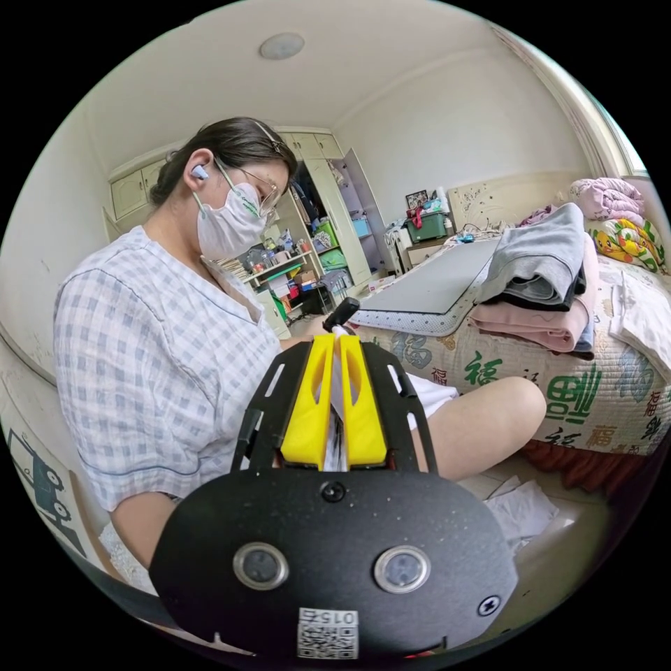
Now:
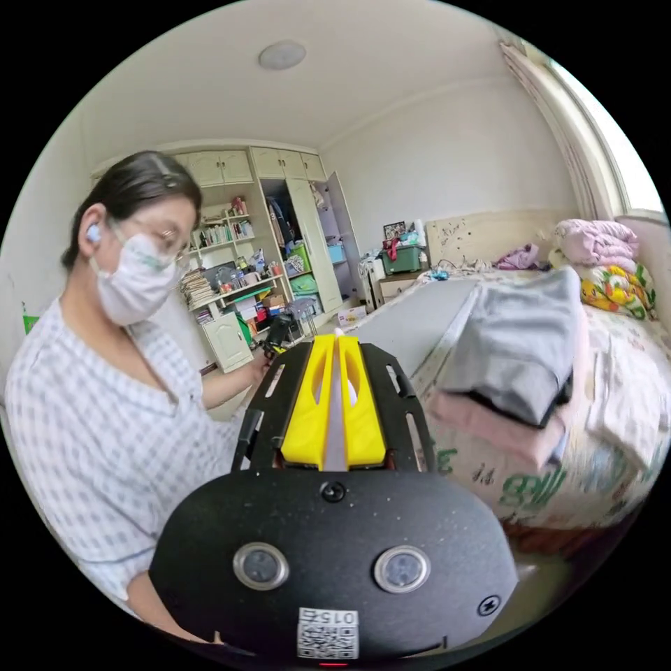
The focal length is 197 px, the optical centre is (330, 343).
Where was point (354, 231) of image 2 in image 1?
[376, 203]
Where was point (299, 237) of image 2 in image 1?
[323, 214]
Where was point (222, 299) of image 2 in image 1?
[256, 278]
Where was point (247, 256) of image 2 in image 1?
[274, 237]
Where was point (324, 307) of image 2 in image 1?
[354, 280]
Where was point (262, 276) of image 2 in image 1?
[292, 254]
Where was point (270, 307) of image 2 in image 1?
[302, 283]
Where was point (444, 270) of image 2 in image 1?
[470, 234]
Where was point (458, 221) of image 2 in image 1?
[479, 186]
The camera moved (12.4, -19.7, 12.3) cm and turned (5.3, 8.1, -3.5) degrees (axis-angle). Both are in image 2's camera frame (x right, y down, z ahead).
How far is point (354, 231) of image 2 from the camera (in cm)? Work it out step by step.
Match in image 1: (376, 203)
Lens distortion: too large to triangulate
Depth: about 407.6 cm
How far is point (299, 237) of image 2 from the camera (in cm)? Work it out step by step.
Match in image 1: (323, 214)
Lens distortion: too large to triangulate
Depth: about 380.2 cm
